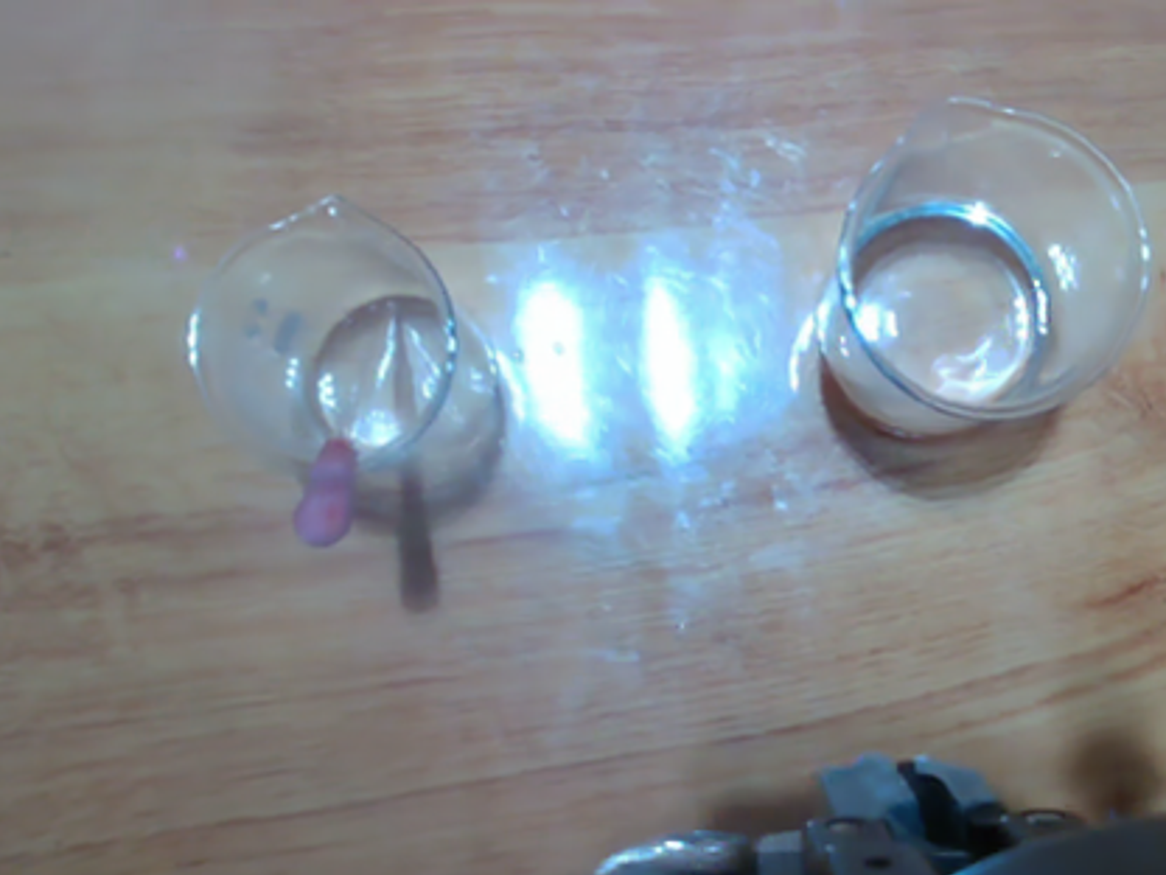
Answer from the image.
Query: Let me check the distance from the cup at 993,256 to the liquid at 385,351.
Result: 20.7 cm or so.
Query: Grasp planning: width of the liquid at 385,351?
Result: About 4.3 cm, judging by the image.
Query: Estimate how far from the lens the cup at 993,256 is.
Result: Around 42.3 cm.
